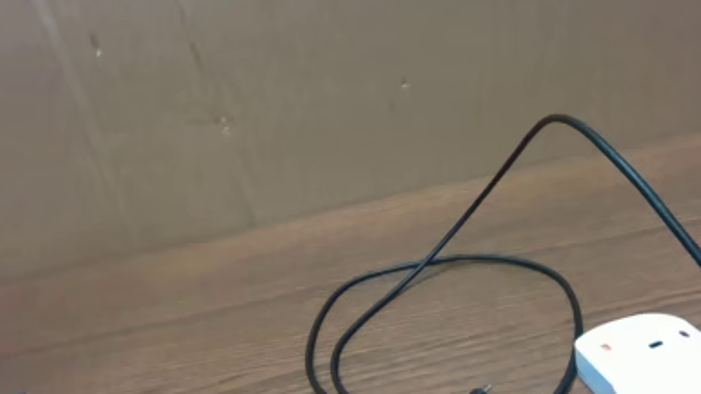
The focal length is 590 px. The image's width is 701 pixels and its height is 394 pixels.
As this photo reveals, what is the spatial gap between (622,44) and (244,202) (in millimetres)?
414

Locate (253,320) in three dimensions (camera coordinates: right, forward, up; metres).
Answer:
(-0.079, 0.479, -0.101)

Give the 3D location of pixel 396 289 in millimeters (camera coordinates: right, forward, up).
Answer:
(36, 462, -73)

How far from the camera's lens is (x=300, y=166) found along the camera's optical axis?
2.070 ft

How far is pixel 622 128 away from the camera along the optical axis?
598 millimetres

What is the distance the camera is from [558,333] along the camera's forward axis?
0.373 meters

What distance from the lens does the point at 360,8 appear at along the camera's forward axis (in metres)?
0.568

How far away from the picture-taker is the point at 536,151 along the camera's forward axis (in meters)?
0.614

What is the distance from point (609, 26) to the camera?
56.3 cm

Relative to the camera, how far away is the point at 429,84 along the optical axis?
592 mm

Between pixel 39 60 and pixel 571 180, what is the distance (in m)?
0.544

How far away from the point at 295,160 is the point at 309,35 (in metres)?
0.130

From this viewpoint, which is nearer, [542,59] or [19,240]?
[542,59]

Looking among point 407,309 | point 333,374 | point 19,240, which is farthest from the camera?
point 19,240

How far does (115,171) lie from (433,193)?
34.5cm

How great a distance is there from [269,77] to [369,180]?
5.86 inches

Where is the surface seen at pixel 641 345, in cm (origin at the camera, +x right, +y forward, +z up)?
(15.4, 30.8, -7.9)

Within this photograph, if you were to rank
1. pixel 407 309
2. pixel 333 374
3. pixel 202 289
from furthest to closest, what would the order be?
pixel 202 289
pixel 407 309
pixel 333 374

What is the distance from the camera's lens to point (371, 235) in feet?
1.853

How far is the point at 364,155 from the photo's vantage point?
622mm

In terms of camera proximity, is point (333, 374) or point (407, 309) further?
point (407, 309)

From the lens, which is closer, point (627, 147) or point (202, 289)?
point (202, 289)

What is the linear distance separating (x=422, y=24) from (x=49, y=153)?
419 mm
